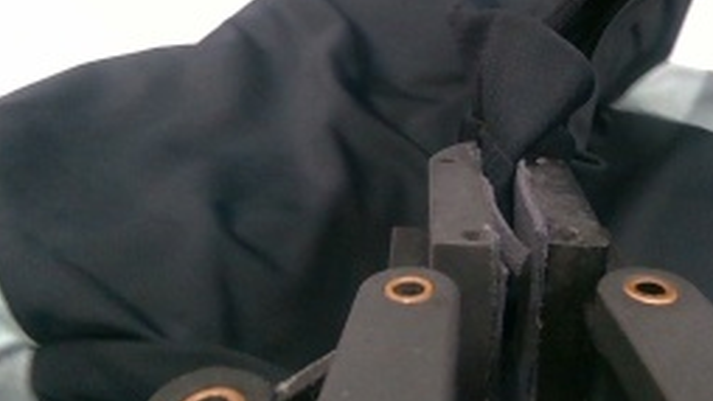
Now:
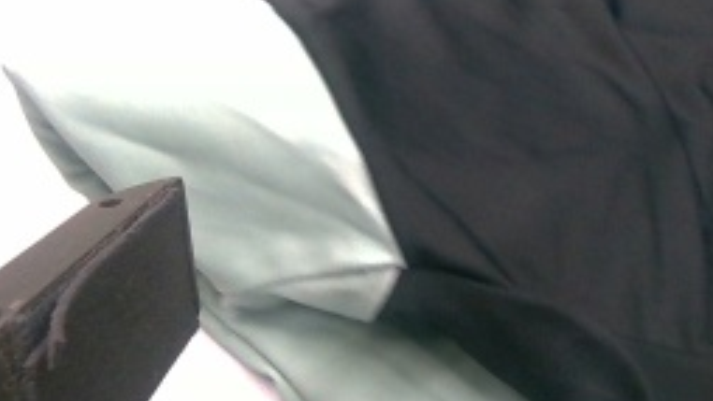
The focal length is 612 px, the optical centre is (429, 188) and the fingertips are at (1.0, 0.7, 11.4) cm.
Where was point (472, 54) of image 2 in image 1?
[189, 135]
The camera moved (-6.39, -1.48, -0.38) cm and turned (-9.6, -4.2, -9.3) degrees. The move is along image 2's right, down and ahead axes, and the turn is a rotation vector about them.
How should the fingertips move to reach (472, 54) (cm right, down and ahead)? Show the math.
Same point in image 1: (189, 135)
Lens distortion: small
Corrected for the turn = (189, 135) rotated by (9.6, 4.2, 9.3) degrees = (252, -3)
Shift in x = 252 - 472 = -220 px
Pixels from centre = 252 - 429 = -177 px
Depth = (focal length * move right - pixels from centre * move ahead) / shift = (612 * (-6.39) - (-177) * (-0.38)) / (-220) = (-3910.68 - 67.26) / (-220) = -3977.94 / (-220) = 18.1 cm
Right of the camera = (x - centre x) * depth / focal length = (472 - 429) * 18.1 / 612 = 1.3 cm
Down from the camera = (y - centre y) * depth / focal length = (54 - 188) * 18.1 / 612 = -4.0 cm
Offset = (right, down, depth) - fingertips = (1.3, -4.0, 18.1) - (1.0, 0.7, 11.4) = (0.3, -4.7, 6.7) cm
If I closed now, would that point be between the fingertips? no
